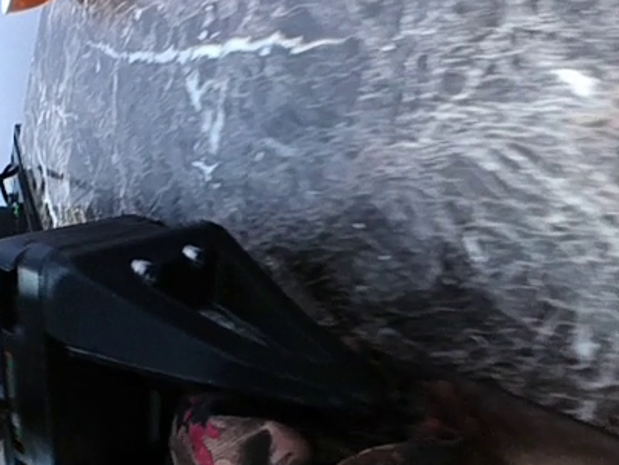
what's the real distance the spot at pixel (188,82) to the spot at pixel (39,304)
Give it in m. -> roughly 0.129 meters
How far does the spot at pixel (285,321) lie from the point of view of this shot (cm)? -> Maybe 13.2 centimeters.
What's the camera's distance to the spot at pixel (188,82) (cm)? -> Close to 21.2 centimeters.
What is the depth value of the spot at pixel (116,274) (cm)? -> Around 11.3 centimeters.
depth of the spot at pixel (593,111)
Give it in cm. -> Depth: 8.7 centimeters.
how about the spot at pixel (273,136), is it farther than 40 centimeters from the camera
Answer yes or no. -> no
